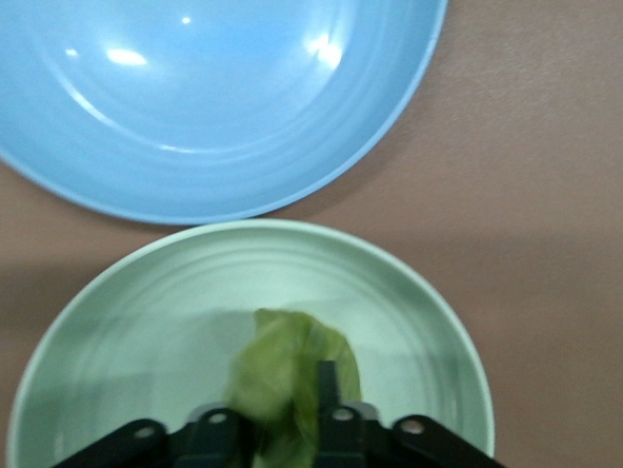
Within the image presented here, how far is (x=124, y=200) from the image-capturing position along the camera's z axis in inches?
6.46

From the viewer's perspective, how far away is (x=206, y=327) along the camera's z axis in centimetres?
19.3

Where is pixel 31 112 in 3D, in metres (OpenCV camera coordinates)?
(-0.111, -0.048, 0.161)

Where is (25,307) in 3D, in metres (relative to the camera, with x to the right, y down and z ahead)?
(-0.133, 0.034, 0.190)

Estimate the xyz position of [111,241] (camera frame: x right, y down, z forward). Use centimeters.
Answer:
(-9.2, 0.4, 18.7)

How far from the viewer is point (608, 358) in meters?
0.207

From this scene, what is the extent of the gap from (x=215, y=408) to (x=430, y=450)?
0.209 ft

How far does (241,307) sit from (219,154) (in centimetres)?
7.1

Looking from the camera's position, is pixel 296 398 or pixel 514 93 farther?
pixel 514 93

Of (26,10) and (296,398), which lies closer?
(296,398)

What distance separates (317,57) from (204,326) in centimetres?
13.2

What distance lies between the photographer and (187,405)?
198mm

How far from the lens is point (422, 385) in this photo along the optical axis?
197mm

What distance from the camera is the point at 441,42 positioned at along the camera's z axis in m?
0.181

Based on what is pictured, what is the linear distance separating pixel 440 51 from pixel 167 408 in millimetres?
211

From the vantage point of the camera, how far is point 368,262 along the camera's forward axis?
17.9 centimetres

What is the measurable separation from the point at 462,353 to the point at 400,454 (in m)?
0.085

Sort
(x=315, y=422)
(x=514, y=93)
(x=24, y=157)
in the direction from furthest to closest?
(x=514, y=93) > (x=24, y=157) > (x=315, y=422)

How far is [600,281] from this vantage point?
201 millimetres

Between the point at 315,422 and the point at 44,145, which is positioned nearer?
the point at 315,422

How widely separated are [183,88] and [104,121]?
1.40 inches

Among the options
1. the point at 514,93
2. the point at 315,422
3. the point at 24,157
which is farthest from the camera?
the point at 514,93

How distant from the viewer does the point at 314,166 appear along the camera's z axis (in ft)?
0.555
